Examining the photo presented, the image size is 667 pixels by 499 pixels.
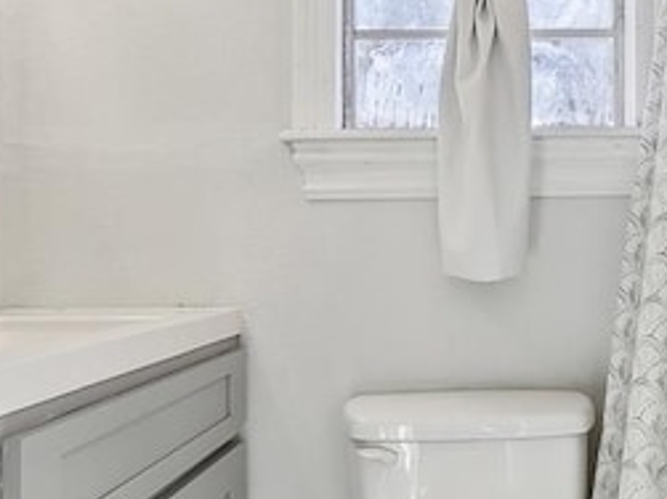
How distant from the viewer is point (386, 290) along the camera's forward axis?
69.5 inches

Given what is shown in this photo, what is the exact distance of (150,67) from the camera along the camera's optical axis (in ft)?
6.02

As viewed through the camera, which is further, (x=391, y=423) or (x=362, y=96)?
(x=362, y=96)

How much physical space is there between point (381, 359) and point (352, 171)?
38 cm

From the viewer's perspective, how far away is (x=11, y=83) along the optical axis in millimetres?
1873

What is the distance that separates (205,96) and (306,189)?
28 centimetres

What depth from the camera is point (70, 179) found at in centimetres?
186

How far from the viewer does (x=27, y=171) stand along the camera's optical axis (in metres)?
1.87

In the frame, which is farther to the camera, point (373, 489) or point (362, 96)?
point (362, 96)

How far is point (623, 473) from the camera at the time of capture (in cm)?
142

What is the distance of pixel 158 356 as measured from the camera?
1372 millimetres

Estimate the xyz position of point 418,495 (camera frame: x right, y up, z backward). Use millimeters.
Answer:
(152, -427, -1518)

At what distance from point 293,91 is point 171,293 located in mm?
475

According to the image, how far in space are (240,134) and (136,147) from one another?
8.2 inches

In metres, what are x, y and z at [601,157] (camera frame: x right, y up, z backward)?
(0.53, 0.18, -1.66)

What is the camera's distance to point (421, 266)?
68.9 inches

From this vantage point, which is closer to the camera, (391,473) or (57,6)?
(391,473)

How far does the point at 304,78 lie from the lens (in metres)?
1.78

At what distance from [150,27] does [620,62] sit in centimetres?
97

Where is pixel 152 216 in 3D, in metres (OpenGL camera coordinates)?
(-0.35, 0.07, -1.84)

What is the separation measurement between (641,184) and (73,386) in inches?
39.2
